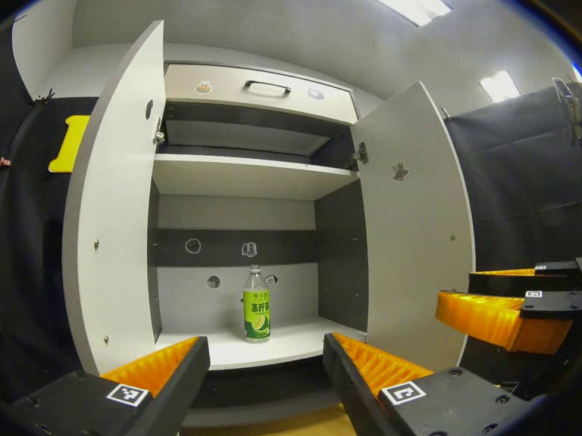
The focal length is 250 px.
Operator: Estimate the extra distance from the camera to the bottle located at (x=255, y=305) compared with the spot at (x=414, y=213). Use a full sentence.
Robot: The extra depth of the bottle located at (x=255, y=305) over the spot at (x=414, y=213) is 87 mm.
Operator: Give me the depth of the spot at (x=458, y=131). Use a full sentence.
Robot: Relative to the camera, the spot at (x=458, y=131) sits at a depth of 1039 mm.
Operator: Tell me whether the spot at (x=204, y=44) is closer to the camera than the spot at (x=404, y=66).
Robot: yes
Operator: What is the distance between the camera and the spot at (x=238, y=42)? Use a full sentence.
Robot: The spot at (x=238, y=42) appears at a camera distance of 1338 mm.
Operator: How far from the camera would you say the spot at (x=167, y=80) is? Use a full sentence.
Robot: From where the picture was taken, the spot at (x=167, y=80) is about 437 mm away.
